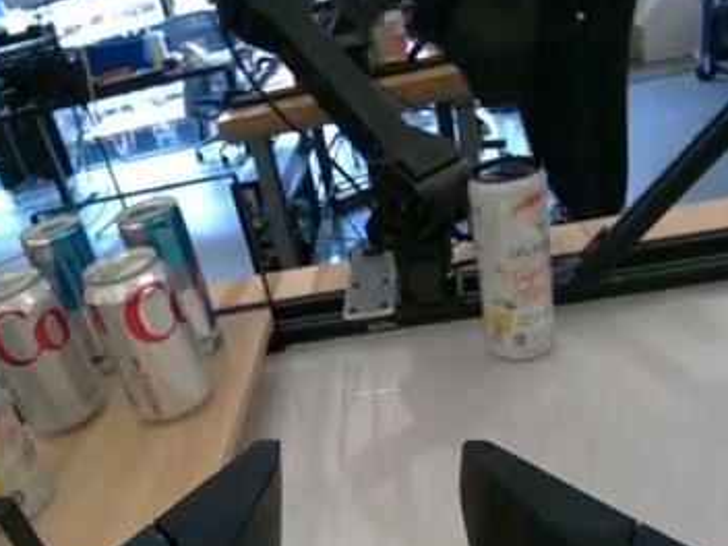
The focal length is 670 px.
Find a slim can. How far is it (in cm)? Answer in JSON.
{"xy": [505, 185], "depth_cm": 47.9}
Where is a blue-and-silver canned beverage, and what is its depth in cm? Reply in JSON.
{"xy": [152, 226], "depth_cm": 52.1}
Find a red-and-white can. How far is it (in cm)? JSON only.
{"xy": [19, 315], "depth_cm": 47.8}
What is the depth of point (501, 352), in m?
0.552
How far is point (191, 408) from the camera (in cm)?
51.5
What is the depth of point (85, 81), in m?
3.418
